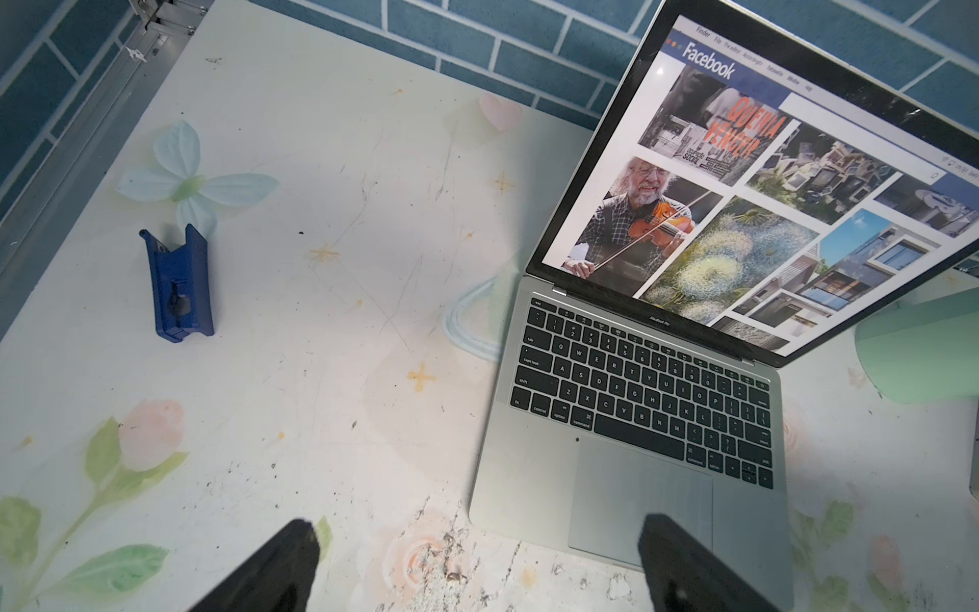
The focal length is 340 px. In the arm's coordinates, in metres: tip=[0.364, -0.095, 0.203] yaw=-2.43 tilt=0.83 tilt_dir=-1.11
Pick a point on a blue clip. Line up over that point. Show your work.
Blue clip: at (180, 286)
Spot straight below the gripper: (417, 478)
Offset right in the image ~ -0.183 m
Offset up in the image ~ 0.129 m
Image right, in the arm's axes = (cos(yaw), sin(yaw)) = (cos(-2.43), sin(-2.43)) = (-0.757, -0.653)
Image up, in the arm's axes = (-sin(yaw), cos(yaw)) = (0.653, -0.757)
Move = offset right * image right + offset up * image up = -0.183 * (-0.757, -0.653) + 0.129 * (0.653, -0.757) = (0.223, 0.022) m
Goal = tip + move = (0.364, -0.095) + (0.223, 0.022) = (0.587, -0.073) m
Length of the move = sqrt(0.223**2 + 0.022**2) = 0.224 m
Lined up to begin with (within 0.02 m)? 0.224 >= 0.02, so no
